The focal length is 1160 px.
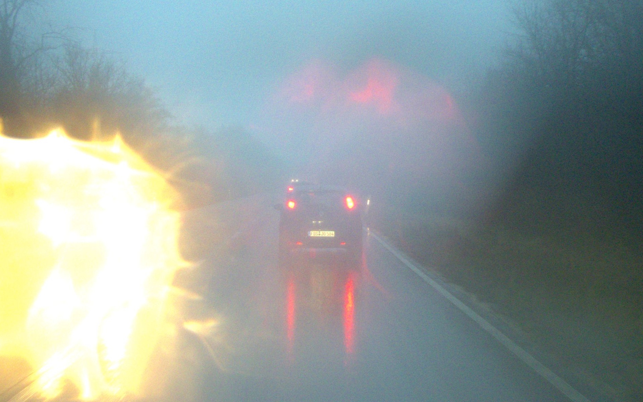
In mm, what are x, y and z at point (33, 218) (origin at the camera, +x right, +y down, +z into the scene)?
(-9393, 565, 37808)

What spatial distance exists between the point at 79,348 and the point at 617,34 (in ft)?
70.1

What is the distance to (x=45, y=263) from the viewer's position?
22308mm

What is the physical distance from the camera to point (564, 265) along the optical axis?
20211mm

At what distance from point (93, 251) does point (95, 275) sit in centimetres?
47

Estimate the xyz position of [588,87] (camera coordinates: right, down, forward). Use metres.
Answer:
(7.20, -3.05, 31.27)

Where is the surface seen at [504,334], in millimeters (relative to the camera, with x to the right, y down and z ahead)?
(1859, 1348, 11773)

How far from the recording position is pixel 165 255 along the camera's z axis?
2275 cm

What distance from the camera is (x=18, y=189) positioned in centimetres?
4089

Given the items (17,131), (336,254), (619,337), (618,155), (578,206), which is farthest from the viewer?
(17,131)

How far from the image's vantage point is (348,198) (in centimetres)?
2206

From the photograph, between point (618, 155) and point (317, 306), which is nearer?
point (317, 306)

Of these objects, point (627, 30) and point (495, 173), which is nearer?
point (627, 30)

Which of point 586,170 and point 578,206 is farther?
point 578,206

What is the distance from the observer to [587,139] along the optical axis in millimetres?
27894

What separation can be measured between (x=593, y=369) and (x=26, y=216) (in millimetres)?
30934

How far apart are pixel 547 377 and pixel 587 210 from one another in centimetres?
2201

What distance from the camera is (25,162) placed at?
40482 mm

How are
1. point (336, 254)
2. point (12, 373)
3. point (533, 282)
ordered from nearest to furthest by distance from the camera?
point (12, 373), point (533, 282), point (336, 254)

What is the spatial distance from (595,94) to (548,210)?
14.7 feet

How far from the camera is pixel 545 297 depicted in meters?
14.3

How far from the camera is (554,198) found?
32.7m

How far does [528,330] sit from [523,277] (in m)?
5.00
